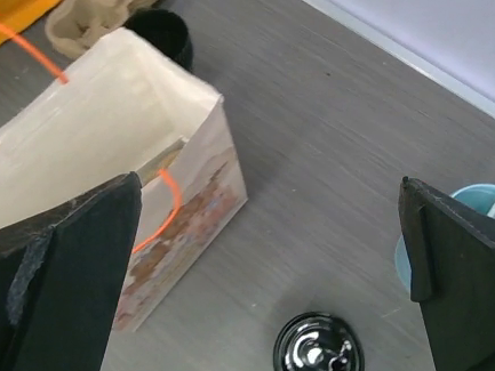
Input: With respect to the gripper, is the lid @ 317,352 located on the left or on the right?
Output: Right for the lid @ 317,352.
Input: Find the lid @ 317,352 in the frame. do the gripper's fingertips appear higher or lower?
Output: The gripper's fingertips are higher in the frame.
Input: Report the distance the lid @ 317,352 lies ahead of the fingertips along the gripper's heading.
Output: Still 0.035 meters.
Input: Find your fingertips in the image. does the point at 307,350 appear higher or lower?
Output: In the image, the point at 307,350 appears lower than the fingertips.
